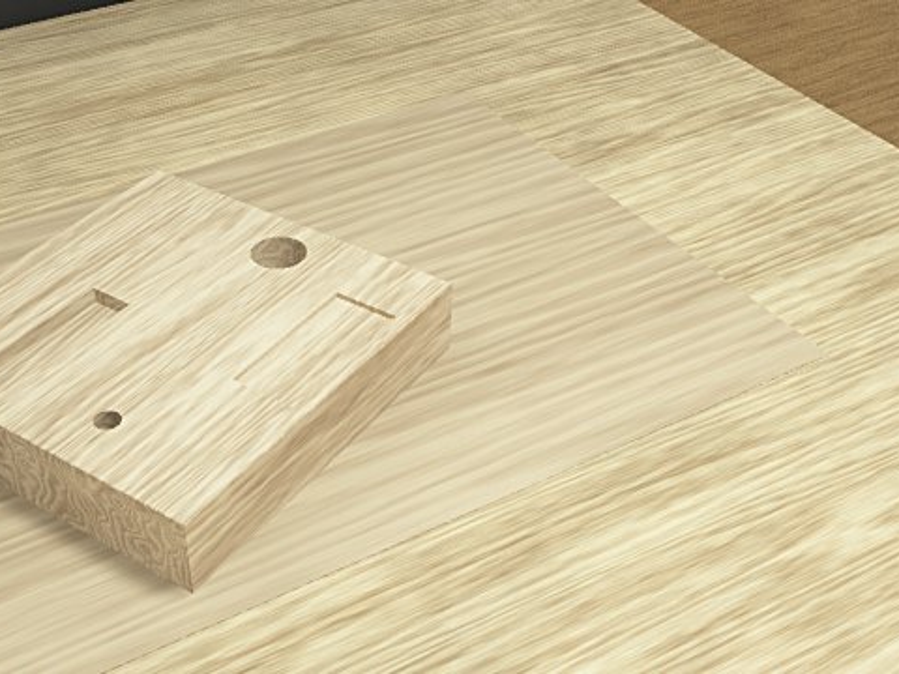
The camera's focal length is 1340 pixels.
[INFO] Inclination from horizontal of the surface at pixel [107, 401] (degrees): 1
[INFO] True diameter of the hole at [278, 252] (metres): 0.032
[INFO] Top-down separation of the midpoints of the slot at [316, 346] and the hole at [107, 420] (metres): 0.112
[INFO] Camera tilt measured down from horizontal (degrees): 38
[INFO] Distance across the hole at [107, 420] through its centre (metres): 0.014
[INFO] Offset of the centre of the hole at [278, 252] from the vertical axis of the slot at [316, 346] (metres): 0.088
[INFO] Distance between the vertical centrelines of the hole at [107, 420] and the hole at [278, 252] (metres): 0.158
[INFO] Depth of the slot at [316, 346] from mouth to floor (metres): 0.003
